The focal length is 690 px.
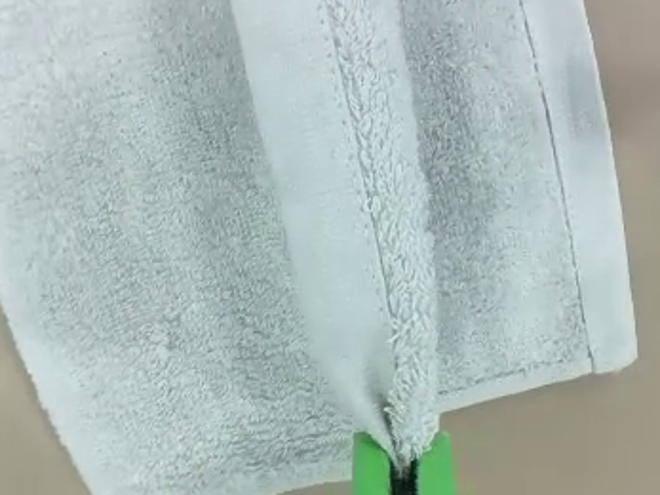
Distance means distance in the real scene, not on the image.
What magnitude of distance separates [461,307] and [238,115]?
82 millimetres

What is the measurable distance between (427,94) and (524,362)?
0.277ft

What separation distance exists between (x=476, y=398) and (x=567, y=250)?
0.053 m

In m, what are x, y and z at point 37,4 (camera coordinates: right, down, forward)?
(-0.081, -0.068, 0.172)

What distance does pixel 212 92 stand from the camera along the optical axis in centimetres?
18.0

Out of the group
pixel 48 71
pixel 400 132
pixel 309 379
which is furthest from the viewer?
pixel 309 379

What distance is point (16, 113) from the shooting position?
0.180 meters

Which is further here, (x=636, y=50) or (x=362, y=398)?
(x=636, y=50)

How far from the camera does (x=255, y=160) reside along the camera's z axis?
0.184 meters

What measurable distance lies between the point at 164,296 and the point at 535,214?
0.108m

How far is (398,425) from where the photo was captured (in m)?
0.138

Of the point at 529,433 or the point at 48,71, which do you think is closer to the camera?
the point at 48,71

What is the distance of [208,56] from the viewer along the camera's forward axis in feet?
0.582

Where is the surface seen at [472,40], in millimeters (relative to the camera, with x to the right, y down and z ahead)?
(37, -56, 177)

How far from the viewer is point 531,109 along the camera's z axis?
0.182 metres

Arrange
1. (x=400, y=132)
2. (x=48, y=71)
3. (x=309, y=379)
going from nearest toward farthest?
1. (x=400, y=132)
2. (x=48, y=71)
3. (x=309, y=379)

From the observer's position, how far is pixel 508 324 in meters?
0.197

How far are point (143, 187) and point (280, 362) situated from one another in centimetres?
6.4

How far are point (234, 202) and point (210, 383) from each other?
2.16 inches

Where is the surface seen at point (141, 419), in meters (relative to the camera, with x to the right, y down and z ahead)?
(-0.058, 0.052, 0.203)

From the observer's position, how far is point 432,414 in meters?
0.140

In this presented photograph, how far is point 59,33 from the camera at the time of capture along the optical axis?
0.572 ft
